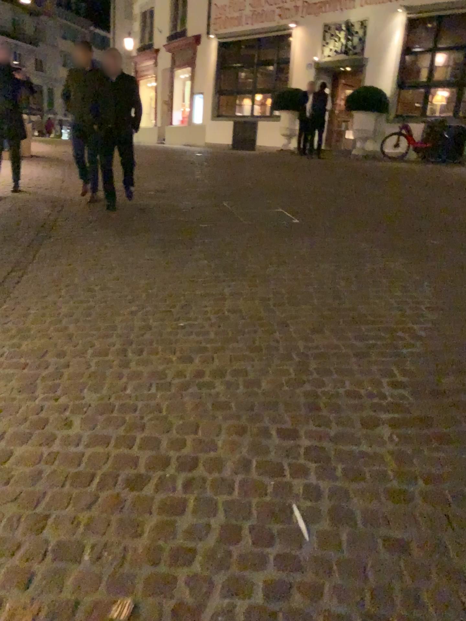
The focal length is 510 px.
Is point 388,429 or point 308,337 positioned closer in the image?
point 388,429

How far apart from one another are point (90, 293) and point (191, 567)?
2.42 metres

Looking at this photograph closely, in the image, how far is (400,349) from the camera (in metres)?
2.96

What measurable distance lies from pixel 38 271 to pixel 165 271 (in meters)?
0.98

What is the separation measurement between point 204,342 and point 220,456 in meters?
1.02

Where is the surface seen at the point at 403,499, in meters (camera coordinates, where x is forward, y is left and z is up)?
(1.85, -0.62, -0.71)

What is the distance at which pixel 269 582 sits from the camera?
59.3 inches

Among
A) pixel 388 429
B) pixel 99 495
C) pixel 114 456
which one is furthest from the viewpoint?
pixel 388 429

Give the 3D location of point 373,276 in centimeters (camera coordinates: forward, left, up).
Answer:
(412, -114, 22)

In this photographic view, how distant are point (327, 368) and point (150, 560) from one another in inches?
57.2

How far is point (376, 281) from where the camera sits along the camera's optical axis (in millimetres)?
4023

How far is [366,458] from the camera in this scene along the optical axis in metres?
2.06

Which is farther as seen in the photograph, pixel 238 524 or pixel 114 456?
pixel 114 456

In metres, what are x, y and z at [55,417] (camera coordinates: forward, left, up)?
(2.26, 0.78, -0.50)

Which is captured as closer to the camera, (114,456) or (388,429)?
(114,456)

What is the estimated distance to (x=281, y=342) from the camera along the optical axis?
3002 millimetres

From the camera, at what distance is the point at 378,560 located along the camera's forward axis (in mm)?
1602

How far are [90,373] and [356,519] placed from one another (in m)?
1.48

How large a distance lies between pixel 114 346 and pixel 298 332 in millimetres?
1099

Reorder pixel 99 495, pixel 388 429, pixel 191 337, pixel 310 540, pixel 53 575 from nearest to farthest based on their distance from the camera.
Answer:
1. pixel 53 575
2. pixel 310 540
3. pixel 99 495
4. pixel 388 429
5. pixel 191 337

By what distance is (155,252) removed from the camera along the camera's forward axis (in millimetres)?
4547

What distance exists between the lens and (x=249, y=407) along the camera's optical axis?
237 centimetres

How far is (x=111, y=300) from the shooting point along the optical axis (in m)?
3.52
